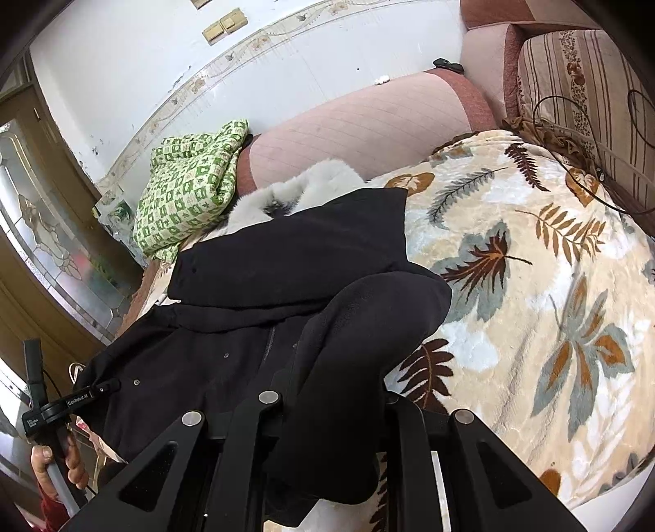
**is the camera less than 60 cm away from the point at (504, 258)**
Yes

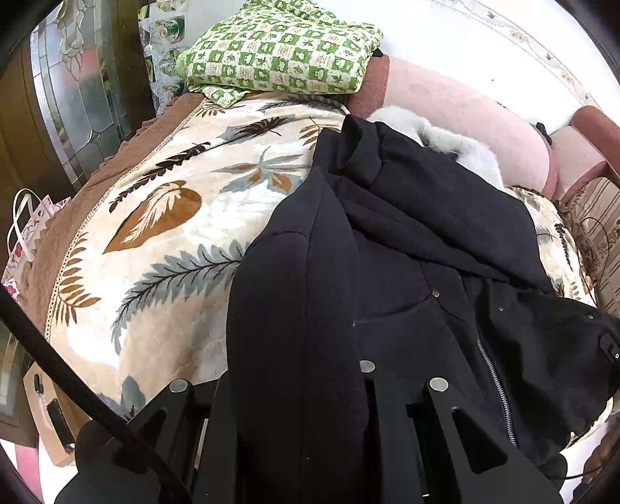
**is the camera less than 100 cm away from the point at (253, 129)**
Yes

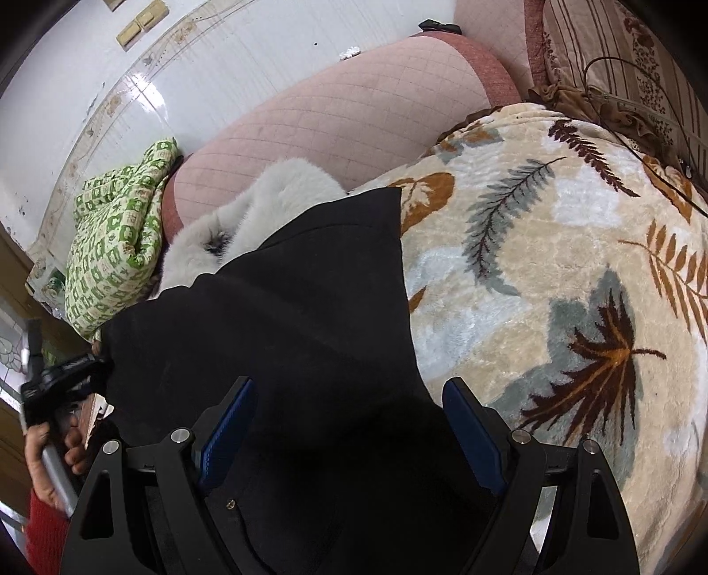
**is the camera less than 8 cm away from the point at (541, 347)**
No

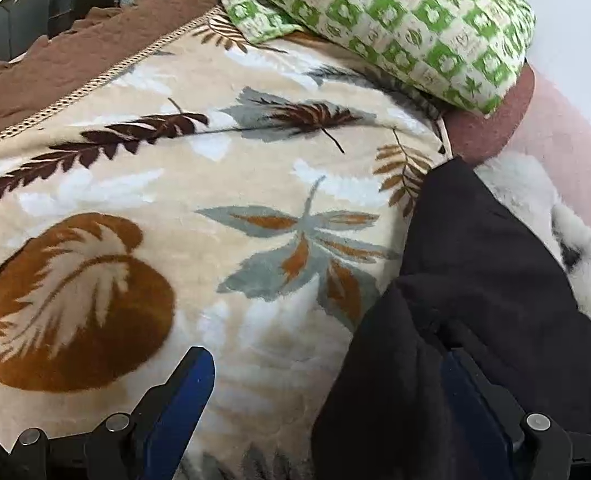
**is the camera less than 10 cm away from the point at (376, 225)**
No

